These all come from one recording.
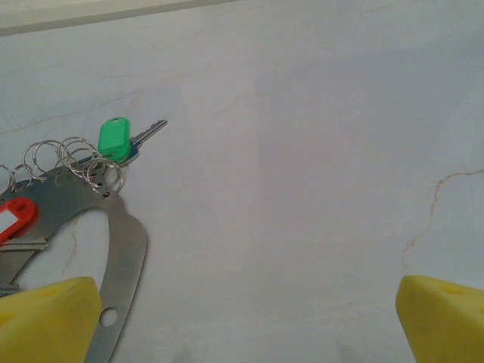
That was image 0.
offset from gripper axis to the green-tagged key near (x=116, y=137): Left: 0.093 m and up: 0.008 m
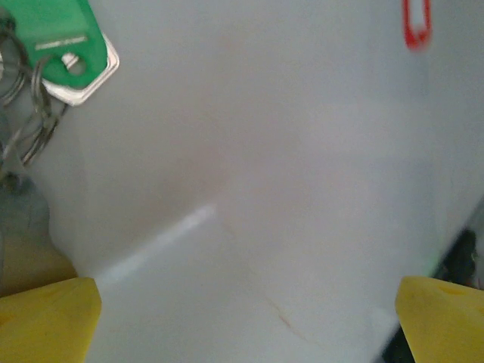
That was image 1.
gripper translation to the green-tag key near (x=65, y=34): Left: 0.049 m, up: 0.073 m and forward: 0.018 m
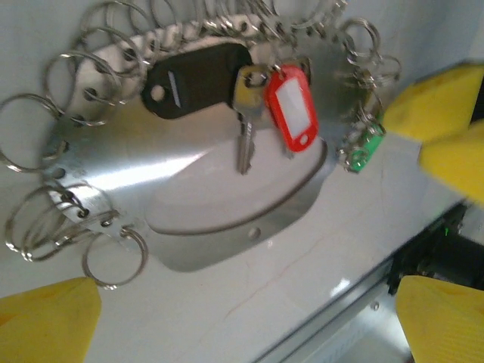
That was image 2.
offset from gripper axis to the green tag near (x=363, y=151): Right: 0.082 m and up: 0.001 m
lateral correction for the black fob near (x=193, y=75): Left
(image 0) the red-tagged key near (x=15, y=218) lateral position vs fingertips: Left: 0.138 m
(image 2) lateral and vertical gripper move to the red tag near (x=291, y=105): Right: 0.022 m and up: 0.042 m
